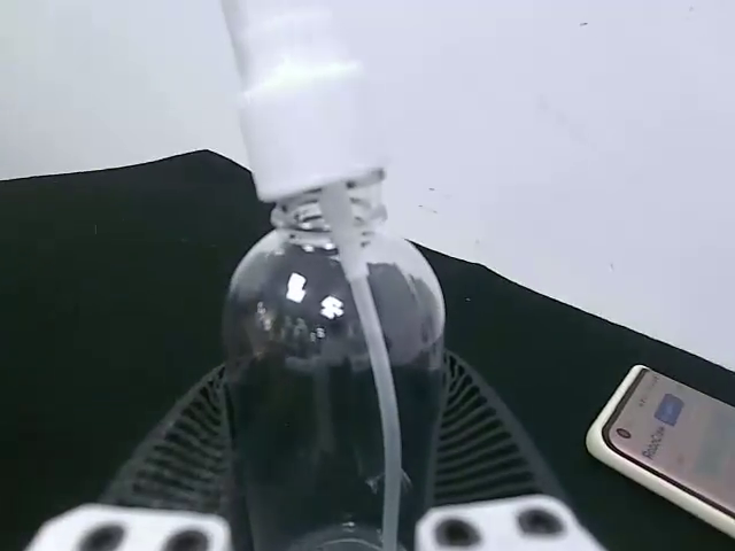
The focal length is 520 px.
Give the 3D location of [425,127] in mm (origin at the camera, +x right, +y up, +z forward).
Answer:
(45, 98, 366)

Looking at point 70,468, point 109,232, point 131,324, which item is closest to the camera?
point 70,468

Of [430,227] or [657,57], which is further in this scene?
[430,227]

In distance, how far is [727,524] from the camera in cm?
16.4

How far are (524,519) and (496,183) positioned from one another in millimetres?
294

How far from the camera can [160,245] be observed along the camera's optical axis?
11.68 inches

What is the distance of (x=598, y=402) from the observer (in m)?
0.226

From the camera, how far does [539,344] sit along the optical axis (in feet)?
0.873

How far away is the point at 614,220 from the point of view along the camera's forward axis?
0.314 m

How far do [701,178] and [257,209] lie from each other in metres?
0.269

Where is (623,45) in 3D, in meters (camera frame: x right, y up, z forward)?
(0.147, 0.125, 0.295)

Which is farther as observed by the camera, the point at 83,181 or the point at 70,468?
the point at 83,181

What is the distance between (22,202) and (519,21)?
0.324 meters

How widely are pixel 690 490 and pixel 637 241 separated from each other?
0.171 meters

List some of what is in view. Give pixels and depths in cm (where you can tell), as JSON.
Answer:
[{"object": "phone", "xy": [666, 441], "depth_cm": 19.4}, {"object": "black worktop", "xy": [105, 254], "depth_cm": 27.9}, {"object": "upright clear bottle", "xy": [334, 303]}]

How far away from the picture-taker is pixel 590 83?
0.307 m

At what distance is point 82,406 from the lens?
0.182m

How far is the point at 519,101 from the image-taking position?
0.330 m
